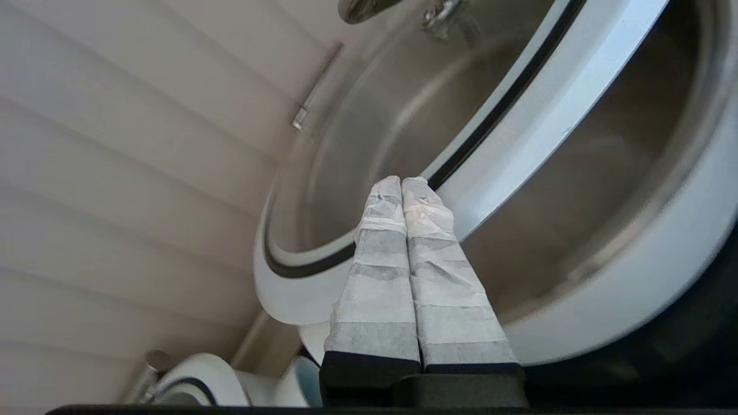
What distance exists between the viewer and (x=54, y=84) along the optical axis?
34.9 centimetres

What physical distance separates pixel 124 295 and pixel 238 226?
0.497 ft

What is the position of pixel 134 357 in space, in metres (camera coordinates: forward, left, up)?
(0.465, 0.294, -0.181)

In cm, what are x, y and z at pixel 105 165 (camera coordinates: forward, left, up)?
(38.8, 27.6, 5.0)

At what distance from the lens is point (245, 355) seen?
0.515m

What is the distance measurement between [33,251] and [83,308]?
81 mm

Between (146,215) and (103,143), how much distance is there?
87mm

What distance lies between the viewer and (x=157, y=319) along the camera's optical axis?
0.464m

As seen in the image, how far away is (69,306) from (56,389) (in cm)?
10.8

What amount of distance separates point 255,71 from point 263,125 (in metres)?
0.062

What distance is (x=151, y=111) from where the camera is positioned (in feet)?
1.294

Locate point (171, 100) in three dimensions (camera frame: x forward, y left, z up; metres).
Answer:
(0.400, 0.213, 0.121)

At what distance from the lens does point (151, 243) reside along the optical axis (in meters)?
0.434

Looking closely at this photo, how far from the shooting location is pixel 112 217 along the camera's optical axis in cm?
40.6

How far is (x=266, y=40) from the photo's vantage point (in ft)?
1.406

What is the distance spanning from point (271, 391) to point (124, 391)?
28.3cm

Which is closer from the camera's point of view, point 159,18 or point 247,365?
point 159,18

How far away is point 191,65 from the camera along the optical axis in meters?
0.399

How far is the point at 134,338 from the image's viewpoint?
1.499 feet
